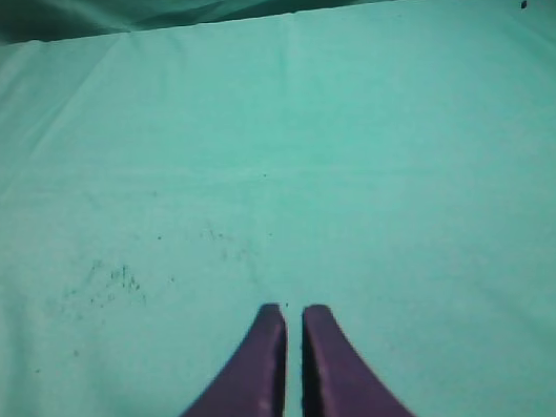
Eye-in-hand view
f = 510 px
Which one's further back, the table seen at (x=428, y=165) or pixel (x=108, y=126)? Pixel (x=108, y=126)
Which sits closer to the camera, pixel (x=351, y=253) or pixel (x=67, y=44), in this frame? Pixel (x=351, y=253)
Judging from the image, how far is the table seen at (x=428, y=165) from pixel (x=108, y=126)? 299 mm
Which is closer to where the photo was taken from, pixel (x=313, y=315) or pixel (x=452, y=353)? Pixel (x=313, y=315)
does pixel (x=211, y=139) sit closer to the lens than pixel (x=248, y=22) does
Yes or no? Yes
